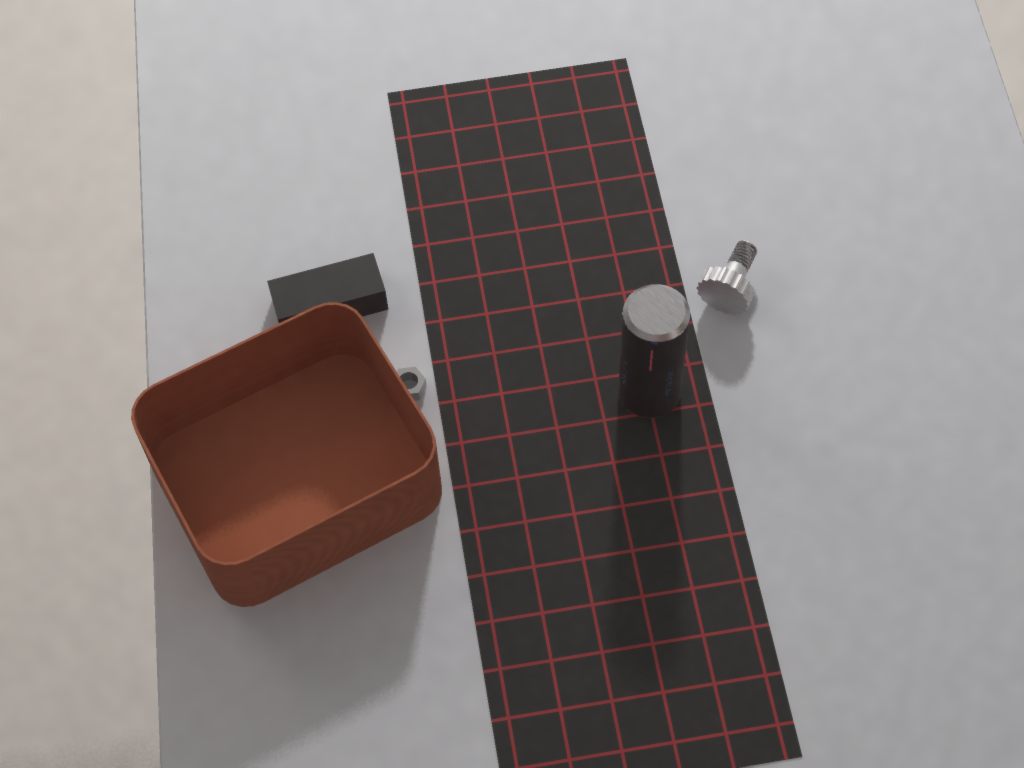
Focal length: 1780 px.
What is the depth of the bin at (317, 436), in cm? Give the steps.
Actual span ≈ 22.0 cm
Edges: (174, 511), (407, 389)
Span in pixels = √((407 - 174)² + (511 - 389)²) = 263 px
Depth = focal length · actual span / span in pixels = 1780 · 22.0 / 263 = 148.9 cm
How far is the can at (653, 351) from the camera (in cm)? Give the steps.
Actual span ≈ 5.1 cm
Edges: (621, 349), (685, 353)
Span in pixels = √((685 - 621)² + (353 - 349)²) = 64 px
Depth = focal length · actual span / span in pixels = 1780 · 5.1 / 64 = 141.8 cm
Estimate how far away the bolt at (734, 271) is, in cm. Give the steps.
Actual span ≈ 6.5 cm
Edges: (715, 309), (749, 242)
Span in pixels = √((749 - 715)² + (309 - 242)²) = 75 px
Depth = focal length · actual span / span in pixels = 1780 · 6.5 / 75 = 154.3 cm
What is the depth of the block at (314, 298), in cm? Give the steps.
Actual span ≈ 9.5 cm
Edges: (275, 309), (381, 280)
Span in pixels = √((381 - 275)² + (309 - 280)²) = 110 px
Depth = focal length · actual span / span in pixels = 1780 · 9.5 / 110 = 153.7 cm
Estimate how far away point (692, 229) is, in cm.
159.5
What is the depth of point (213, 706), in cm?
138.7
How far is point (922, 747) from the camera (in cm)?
135.7
